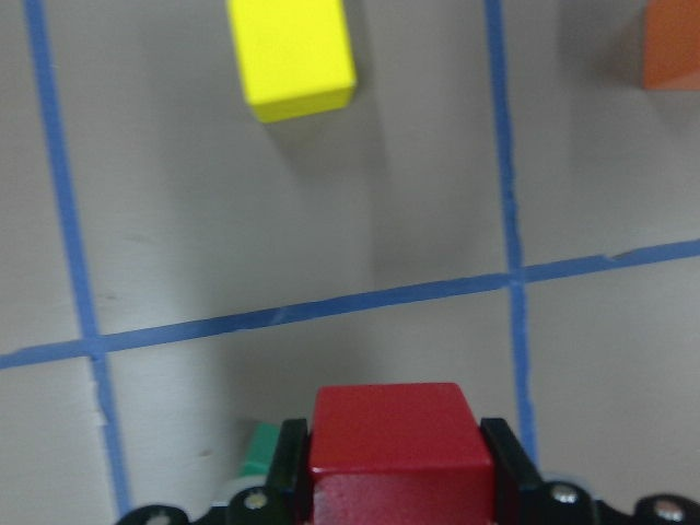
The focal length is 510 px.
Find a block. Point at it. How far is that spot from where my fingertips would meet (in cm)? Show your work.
Where the fingertips would meet: pixel (392, 446), depth ≈ 16.0 cm
Block: pixel (399, 453), depth ≈ 13.3 cm
Ahead = object depth - fingertip depth = 13.3 - 16.0 = -2.7 cm
Right of the fingertips ≈ 0.0 cm
Down from the fingertips ≈ -0.8 cm
Total distance = √(ahead² + right² + down²) = √((-2.7)² + 0.0² + (-0.8)²) = 2.8 cm
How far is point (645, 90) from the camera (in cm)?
29.0
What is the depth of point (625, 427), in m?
0.310
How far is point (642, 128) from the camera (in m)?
0.293
